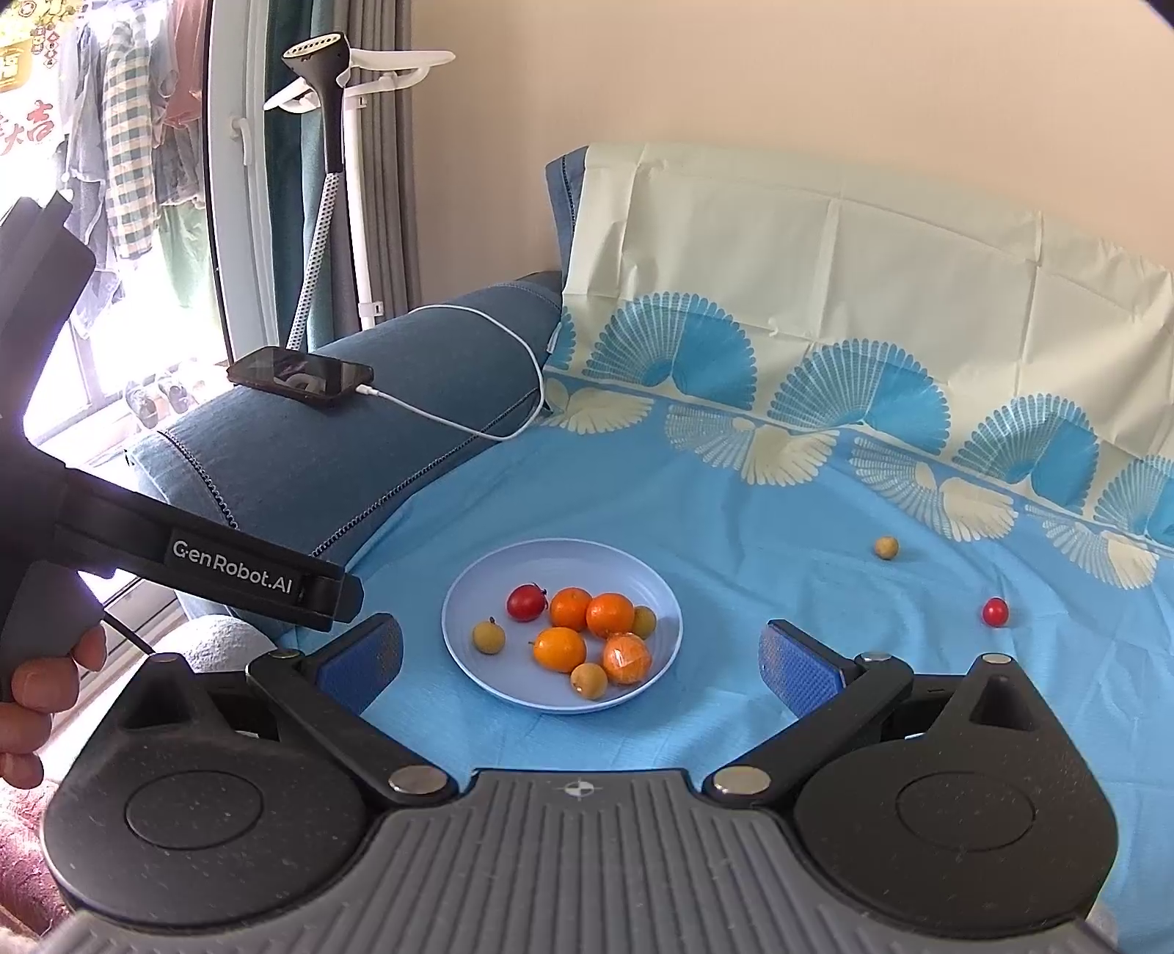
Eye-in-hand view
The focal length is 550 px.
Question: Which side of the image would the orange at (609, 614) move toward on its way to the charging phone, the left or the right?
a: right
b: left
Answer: b

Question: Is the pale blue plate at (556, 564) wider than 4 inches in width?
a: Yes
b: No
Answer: a

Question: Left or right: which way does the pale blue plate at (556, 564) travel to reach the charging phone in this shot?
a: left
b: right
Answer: a

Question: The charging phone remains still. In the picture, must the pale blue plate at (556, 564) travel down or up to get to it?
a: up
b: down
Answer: a

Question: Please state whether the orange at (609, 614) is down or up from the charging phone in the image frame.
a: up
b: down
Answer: b

